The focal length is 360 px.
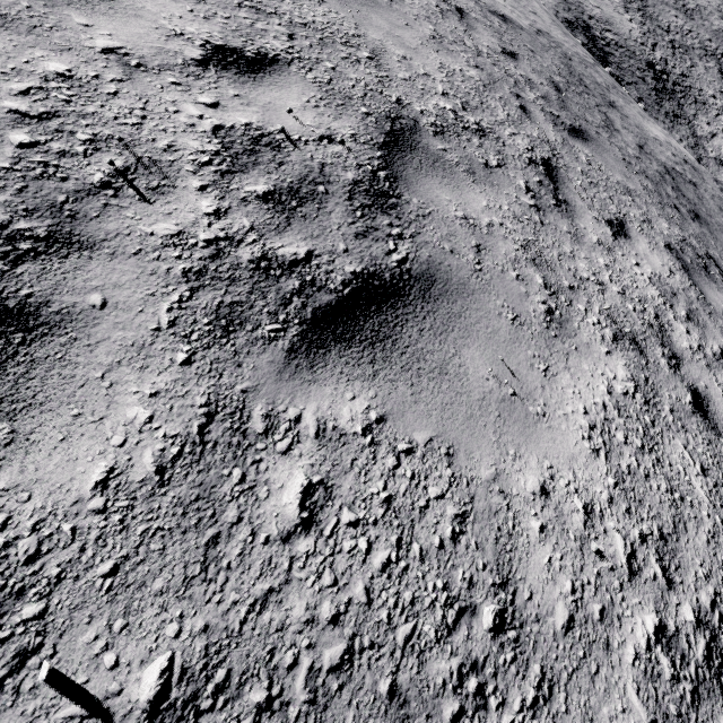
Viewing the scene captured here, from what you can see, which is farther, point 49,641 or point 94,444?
point 94,444

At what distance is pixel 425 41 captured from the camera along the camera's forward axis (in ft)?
13.8

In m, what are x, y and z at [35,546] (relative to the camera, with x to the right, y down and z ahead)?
(-0.84, 0.48, 0.93)

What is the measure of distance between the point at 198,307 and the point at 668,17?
86.1 meters

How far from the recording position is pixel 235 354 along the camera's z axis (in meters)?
1.40

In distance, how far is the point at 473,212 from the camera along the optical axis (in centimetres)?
274

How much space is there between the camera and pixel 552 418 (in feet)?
6.60

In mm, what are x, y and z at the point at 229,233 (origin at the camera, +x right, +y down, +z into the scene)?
(-605, -590, 1662)

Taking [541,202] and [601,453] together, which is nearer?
[601,453]

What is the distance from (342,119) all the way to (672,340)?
329cm

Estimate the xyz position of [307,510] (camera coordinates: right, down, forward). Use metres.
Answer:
(-0.18, 0.51, 1.24)

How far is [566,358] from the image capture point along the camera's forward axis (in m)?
2.37

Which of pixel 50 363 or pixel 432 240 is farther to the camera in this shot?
pixel 432 240

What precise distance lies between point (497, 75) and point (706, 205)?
26.0 feet

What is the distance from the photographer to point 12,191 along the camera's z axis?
1.34m

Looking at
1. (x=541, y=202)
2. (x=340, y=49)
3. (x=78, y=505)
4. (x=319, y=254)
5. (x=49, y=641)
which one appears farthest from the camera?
(x=541, y=202)

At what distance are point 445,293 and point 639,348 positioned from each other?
6.14ft

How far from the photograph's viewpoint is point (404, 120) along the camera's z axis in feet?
9.66

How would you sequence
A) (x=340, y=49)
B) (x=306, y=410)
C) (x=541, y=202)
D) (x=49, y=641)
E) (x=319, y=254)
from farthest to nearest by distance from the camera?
(x=541, y=202)
(x=340, y=49)
(x=319, y=254)
(x=306, y=410)
(x=49, y=641)

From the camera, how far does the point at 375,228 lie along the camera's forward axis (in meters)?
2.11

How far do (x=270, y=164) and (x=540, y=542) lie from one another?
2.31 meters

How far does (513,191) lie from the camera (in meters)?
3.27

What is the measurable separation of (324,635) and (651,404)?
8.46 ft
